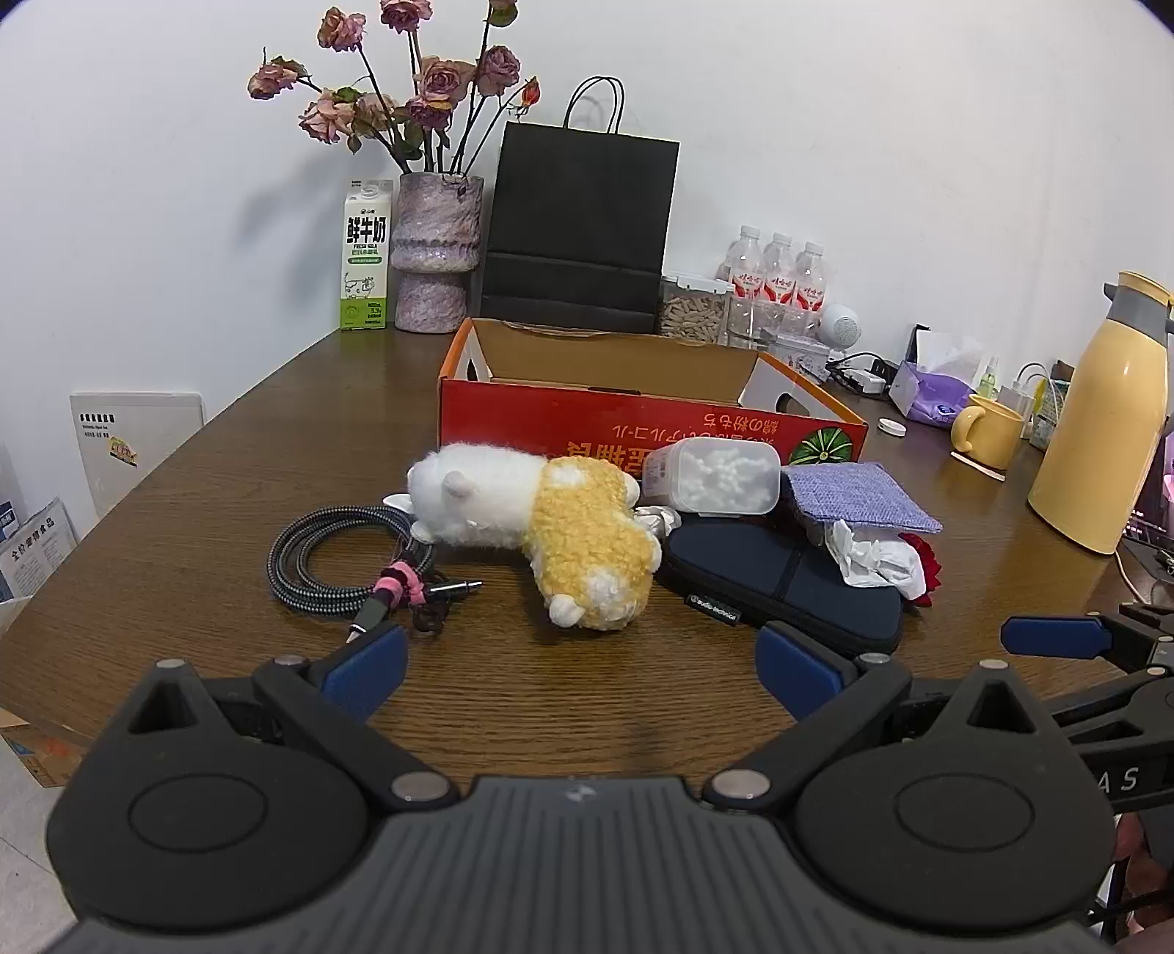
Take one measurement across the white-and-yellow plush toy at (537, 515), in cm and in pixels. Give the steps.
Physical size ≈ 12.5 cm
Endpoints: (435, 452), (650, 585)
Size in pixels = sqrt((650 - 435)^2 + (585 - 452)^2) = 253 px
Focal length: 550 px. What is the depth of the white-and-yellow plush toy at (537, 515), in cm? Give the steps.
Depth = focal length * physical size / size in pixels = 550 * 12.5 / 253 = 27.2 cm
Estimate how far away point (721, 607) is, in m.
0.282
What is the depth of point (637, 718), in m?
0.218
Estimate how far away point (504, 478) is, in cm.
26.8
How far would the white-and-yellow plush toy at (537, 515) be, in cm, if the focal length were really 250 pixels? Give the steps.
Depth = focal length * physical size / size in pixels = 250 * 12.5 / 253 = 12.4 cm
